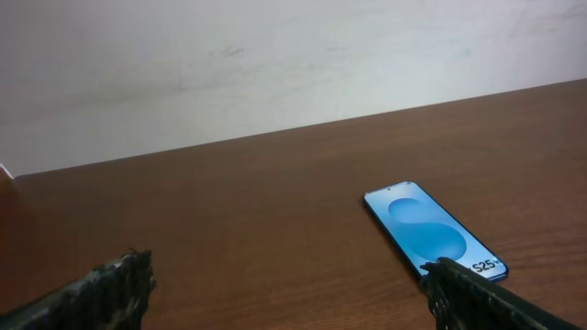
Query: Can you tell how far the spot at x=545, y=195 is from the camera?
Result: 34.9 centimeters
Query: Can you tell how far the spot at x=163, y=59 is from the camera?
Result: 55.1 centimeters
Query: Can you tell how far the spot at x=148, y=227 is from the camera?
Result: 41.4 centimeters
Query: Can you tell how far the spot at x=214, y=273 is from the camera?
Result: 32.5 centimeters
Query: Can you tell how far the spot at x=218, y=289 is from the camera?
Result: 30.6 centimeters
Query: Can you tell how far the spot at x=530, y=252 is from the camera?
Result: 28.6 centimeters
